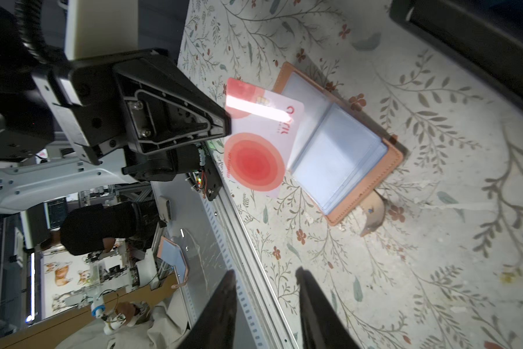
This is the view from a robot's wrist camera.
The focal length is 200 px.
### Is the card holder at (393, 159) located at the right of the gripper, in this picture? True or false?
True

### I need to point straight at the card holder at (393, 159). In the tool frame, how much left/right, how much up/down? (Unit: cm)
10.5 right; 2.1 up

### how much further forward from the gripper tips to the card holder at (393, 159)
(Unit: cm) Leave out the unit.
9.3

